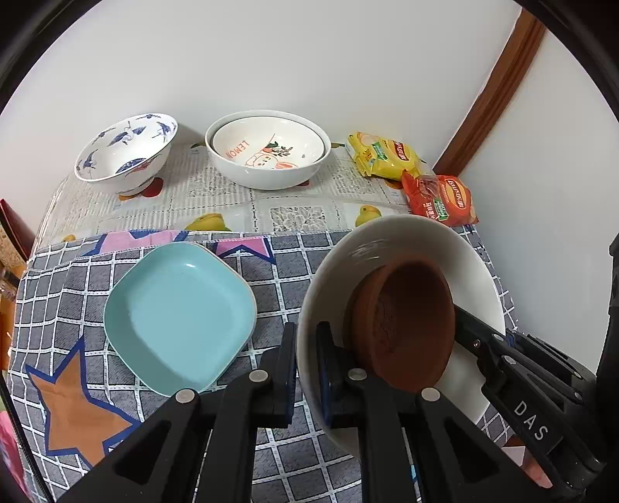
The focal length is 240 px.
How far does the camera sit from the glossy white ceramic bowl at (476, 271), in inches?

4.6 in.

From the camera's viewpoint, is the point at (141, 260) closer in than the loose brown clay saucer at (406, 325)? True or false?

False.

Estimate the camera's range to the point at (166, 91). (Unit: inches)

10.7 in.

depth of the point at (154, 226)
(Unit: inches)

11.0 in.

